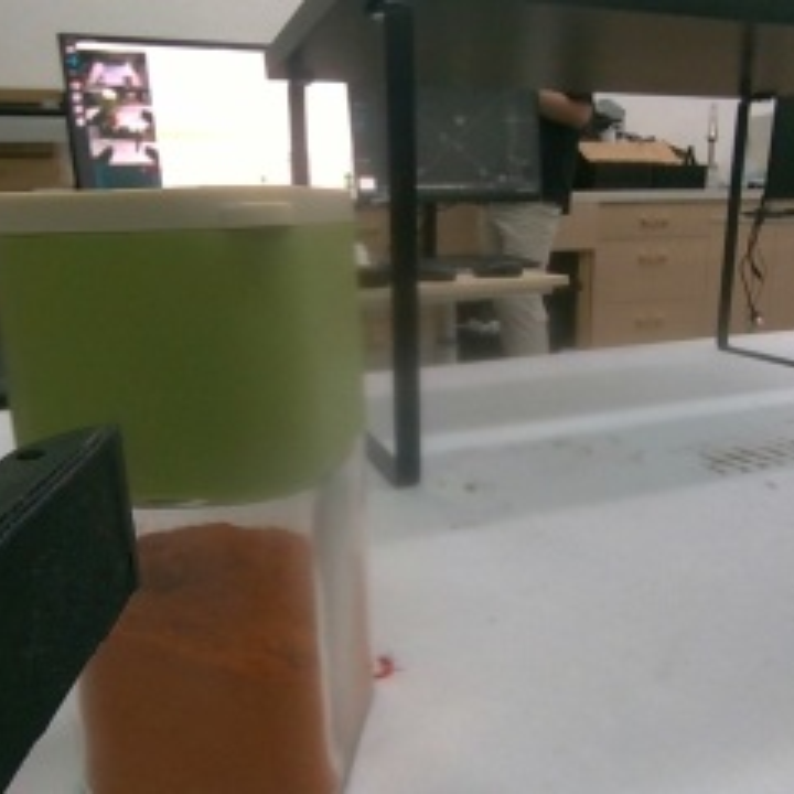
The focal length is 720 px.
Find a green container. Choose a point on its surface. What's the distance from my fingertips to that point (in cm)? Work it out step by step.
Where the fingertips would meet: at (473, 439), depth ≈ 11.2 cm
Green container: at (180, 329), depth ≈ 11.6 cm
Ahead = object depth - fingertip depth = 11.6 - 11.2 = 0.4 cm
Right of the fingertips ≈ -4.7 cm
Down from the fingertips ≈ -1.8 cm
Total distance = sqrt(ahead^2 + right^2 + down^2) = sqrt(0.4^2 + (-4.7)^2 + (-1.8)^2) = 5.0 cm
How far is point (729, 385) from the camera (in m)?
0.491
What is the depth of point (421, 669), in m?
0.193
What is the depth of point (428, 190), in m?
1.755
